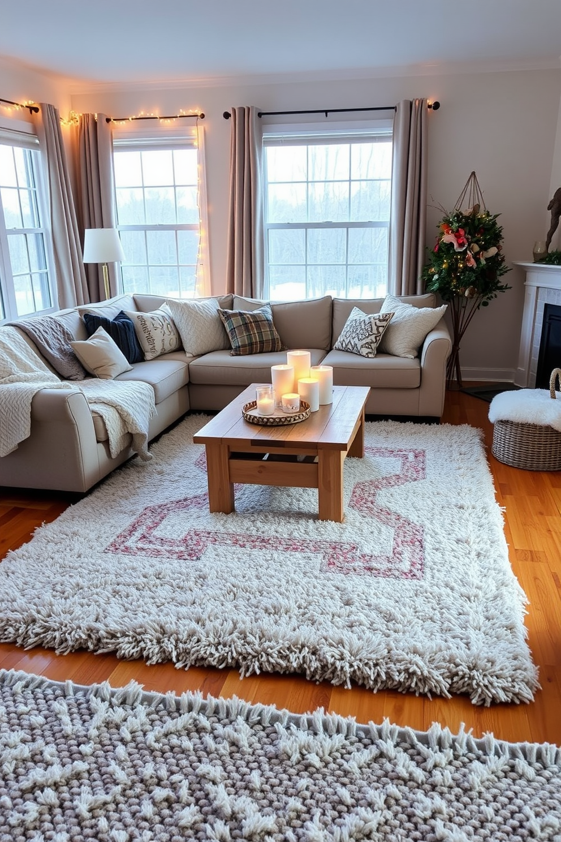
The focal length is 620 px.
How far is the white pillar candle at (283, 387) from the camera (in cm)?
308.2
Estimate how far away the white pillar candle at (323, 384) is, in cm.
317.8
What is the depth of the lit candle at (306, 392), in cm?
308.8
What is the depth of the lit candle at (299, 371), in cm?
322.5
